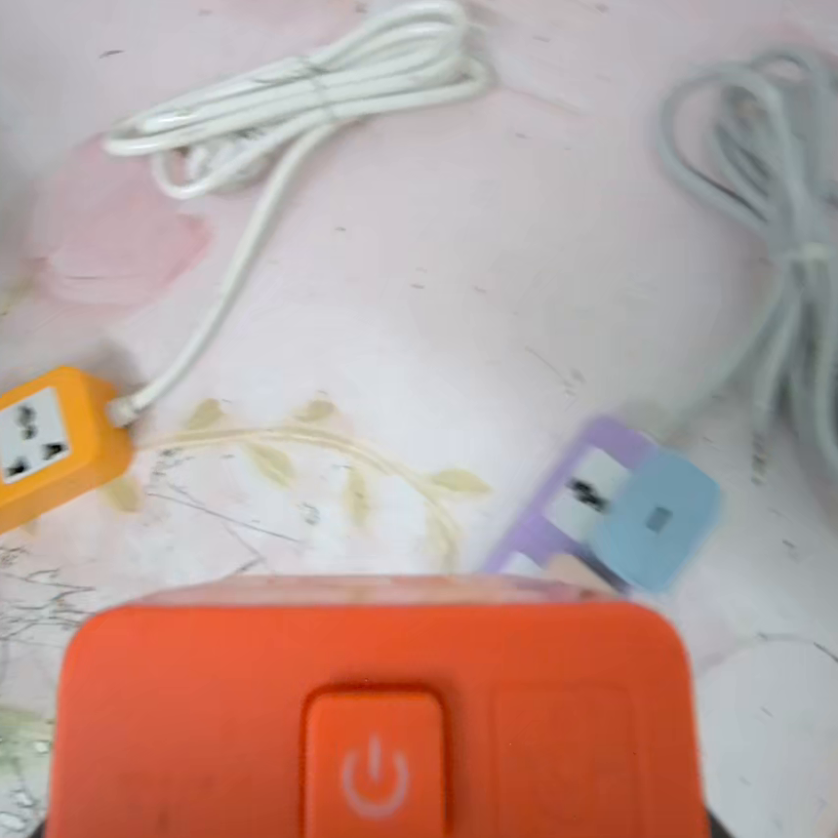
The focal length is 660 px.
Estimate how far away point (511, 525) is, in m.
0.287
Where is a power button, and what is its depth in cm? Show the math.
Pixel: (373, 734)
Endpoints: (305, 776), (444, 774)
Span in the image = √((444 - 305)² + (776 - 774)²) = 139 px
True span ≈ 1.2 cm
Depth = focal length · true span / span in the image = 660 · 1.2 / 139 = 5.7 cm
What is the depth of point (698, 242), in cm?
30.6
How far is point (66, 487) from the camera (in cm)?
30.6
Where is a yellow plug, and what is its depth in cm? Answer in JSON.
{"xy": [28, 449], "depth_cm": 30.2}
